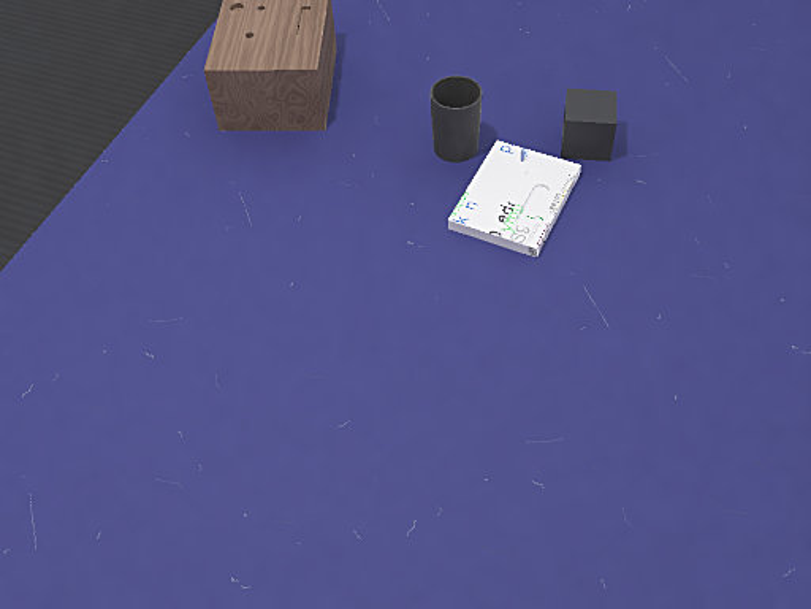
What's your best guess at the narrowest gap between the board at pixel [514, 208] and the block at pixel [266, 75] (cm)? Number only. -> 16.7
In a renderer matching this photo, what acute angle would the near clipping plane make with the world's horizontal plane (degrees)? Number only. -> 38
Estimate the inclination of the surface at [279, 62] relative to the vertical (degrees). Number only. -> 87
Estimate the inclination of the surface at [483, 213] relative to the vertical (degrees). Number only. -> 90
